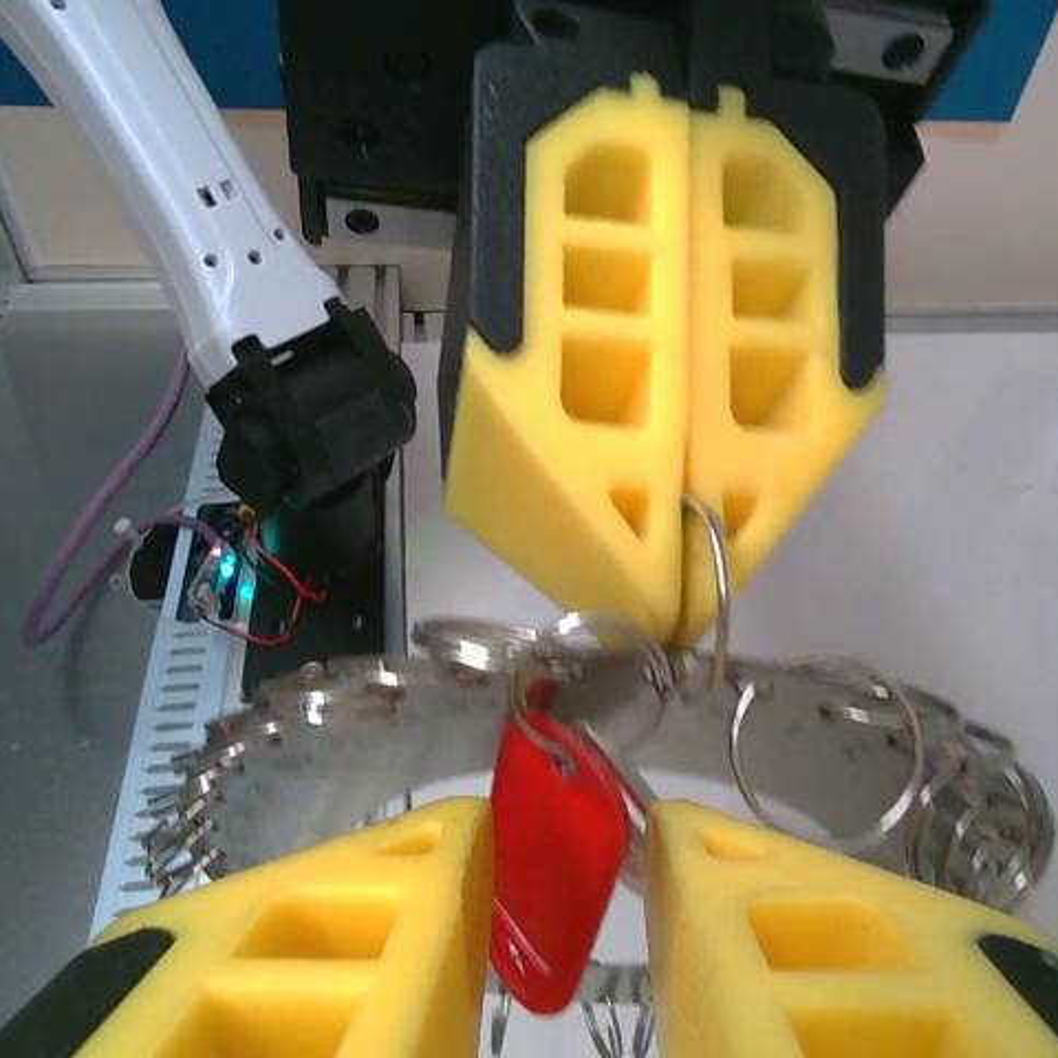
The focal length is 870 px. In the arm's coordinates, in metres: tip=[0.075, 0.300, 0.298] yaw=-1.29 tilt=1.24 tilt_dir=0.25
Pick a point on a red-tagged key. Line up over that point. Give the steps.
Red-tagged key: at (558, 816)
Going straight down, the gripper lands at: (560, 882)
Offset right in the picture ≈ -0.001 m
Offset up in the picture ≈ 0.005 m
Picture right, in the arm's axes = (cos(yaw), sin(yaw)) = (cos(-1.29), sin(-1.29)) = (0.277, -0.961)
Picture up, in the arm's axes = (-sin(yaw), cos(yaw)) = (0.961, 0.277)
Move = offset right · picture right + offset up · picture up = -0.001 · (0.277, -0.961) + 0.005 · (0.961, 0.277) = (0.005, 0.002) m
Goal = tip + move = (0.075, 0.300) + (0.005, 0.002) = (0.080, 0.302) m
Length of the move = √(0.005² + 0.002²) = 0.005 m
Lined up to begin with (within 0.02 m)? 0.005 < 0.02, so yes
